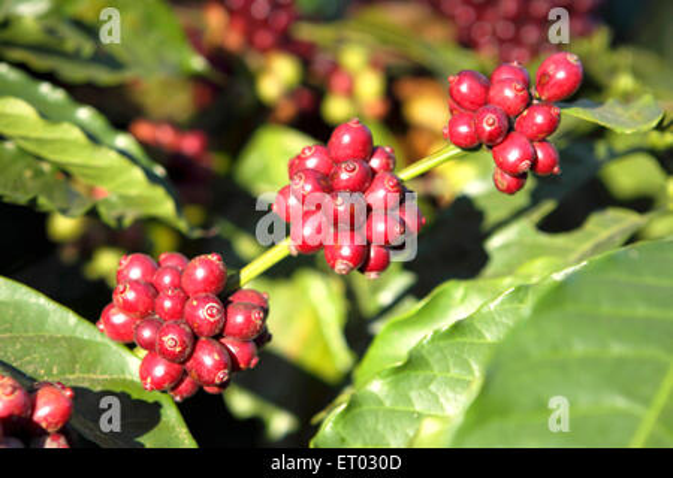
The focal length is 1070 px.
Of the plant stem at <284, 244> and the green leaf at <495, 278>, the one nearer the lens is the plant stem.
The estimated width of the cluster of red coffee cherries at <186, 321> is forty-four millimetres.
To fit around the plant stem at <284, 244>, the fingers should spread four millimetres.
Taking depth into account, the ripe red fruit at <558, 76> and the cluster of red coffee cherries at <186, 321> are one hundred twenty-five millimetres apart.
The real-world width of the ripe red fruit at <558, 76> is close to twelve millimetres.
